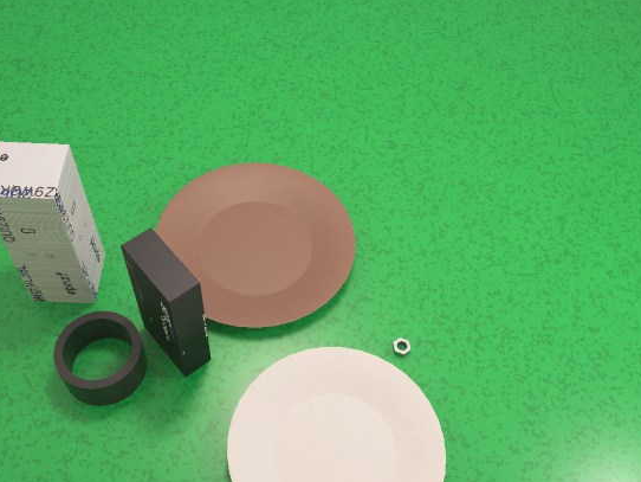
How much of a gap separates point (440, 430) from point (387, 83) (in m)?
0.57

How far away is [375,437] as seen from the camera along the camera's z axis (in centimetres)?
78.7

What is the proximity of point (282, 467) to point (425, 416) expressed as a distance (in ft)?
0.55

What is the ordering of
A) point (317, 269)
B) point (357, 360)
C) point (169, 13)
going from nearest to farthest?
point (357, 360) → point (317, 269) → point (169, 13)

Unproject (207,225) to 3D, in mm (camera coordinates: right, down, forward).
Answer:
(-151, -21, 939)

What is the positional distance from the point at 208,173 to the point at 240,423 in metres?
0.36

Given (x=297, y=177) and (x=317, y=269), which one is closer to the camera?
(x=317, y=269)

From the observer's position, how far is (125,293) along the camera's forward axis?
2.875ft

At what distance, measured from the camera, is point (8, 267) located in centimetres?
88.7

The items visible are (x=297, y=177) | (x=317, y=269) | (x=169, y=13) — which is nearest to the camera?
(x=317, y=269)

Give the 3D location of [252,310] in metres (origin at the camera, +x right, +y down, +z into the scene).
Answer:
(-0.083, 0.085, 0.859)

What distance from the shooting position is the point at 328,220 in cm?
94.5

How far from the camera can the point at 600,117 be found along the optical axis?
1.11m

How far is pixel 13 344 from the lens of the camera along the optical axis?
0.83 meters

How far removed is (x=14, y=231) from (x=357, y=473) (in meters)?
0.45

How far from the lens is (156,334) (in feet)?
2.67

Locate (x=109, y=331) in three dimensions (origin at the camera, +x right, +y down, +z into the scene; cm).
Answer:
(-24.9, 10.6, 82.5)

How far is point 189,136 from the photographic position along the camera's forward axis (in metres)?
1.03

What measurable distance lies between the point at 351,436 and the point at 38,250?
403mm

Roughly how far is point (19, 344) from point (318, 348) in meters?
0.35

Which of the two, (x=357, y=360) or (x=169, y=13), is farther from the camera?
(x=169, y=13)

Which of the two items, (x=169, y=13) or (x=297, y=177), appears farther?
(x=169, y=13)

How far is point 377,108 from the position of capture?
1.09 meters
